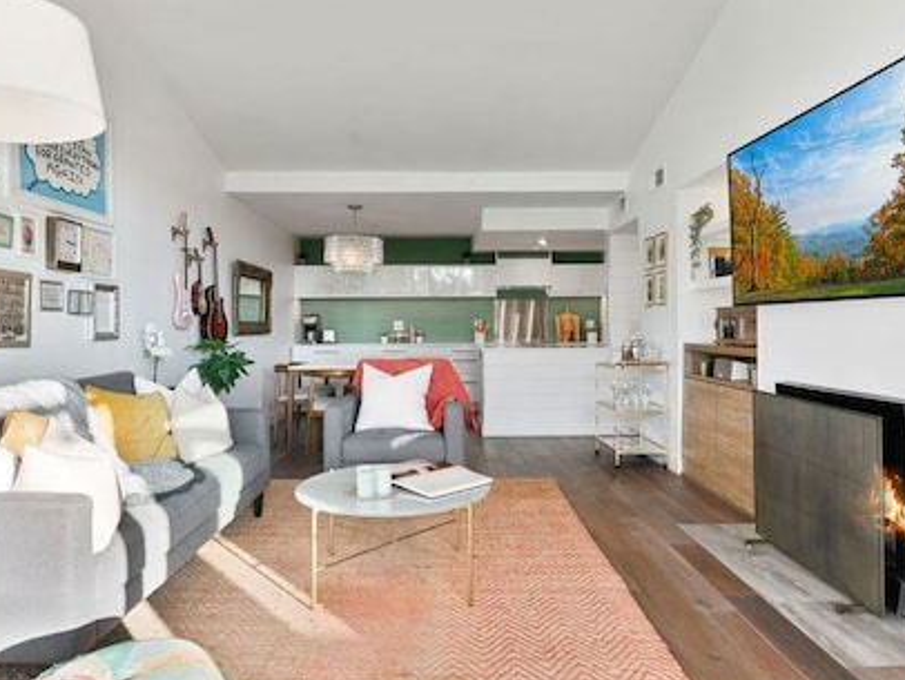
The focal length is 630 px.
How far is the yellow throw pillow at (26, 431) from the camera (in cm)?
219.3
